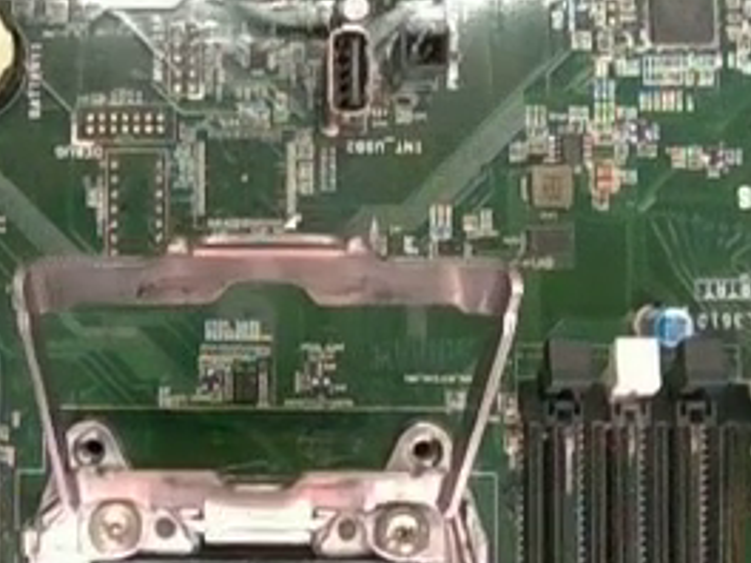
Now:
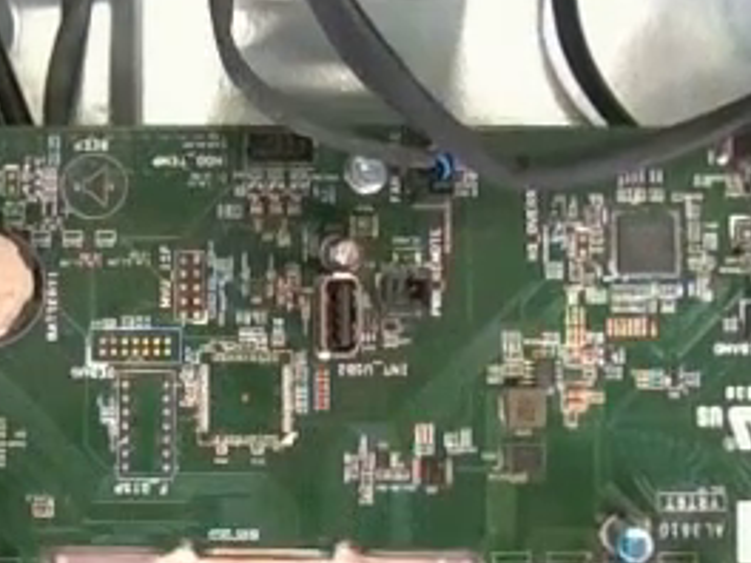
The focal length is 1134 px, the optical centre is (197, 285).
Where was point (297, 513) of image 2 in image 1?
[301, 303]
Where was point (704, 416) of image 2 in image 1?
[746, 197]
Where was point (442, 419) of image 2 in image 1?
[459, 200]
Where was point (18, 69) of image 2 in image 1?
out of view
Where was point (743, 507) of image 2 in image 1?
out of view
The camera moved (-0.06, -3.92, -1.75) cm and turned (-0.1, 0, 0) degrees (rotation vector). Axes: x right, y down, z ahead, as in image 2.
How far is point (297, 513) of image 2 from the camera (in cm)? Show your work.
Match in image 1: (301, 303)
Lens distortion: small
With the camera's turn undone = (301, 303) rotated by (0.1, 0, 0) degrees = (301, 301)
Parallax in y = 301 - 513 = -212 px
Pixels from centre = 301 - 285 = 16 px
Depth = (focal length * move down - pixels from centre * move ahead) / parallax = (1134 * (-3.92) - 16 * (-1.75)) / (-212) = (-4445.28 - (-28)) / (-212) = -4417.28 / (-212) = 20.8 cm
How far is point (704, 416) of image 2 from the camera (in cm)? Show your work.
Match in image 1: (746, 197)
Lens distortion: small
With the camera's turn undone = (746, 197) rotated by (0.1, 0, 0) degrees = (746, 195)
Parallax in y = 195 - 416 = -221 px
Pixels from centre = 195 - 285 = -90 px
Depth = (focal length * move down - pixels from centre * move ahead) / parallax = (1134 * (-3.92) - (-90) * (-1.75)) / (-221) = (-4445.28 - 157.5) / (-221) = -4602.78 / (-221) = 20.8 cm
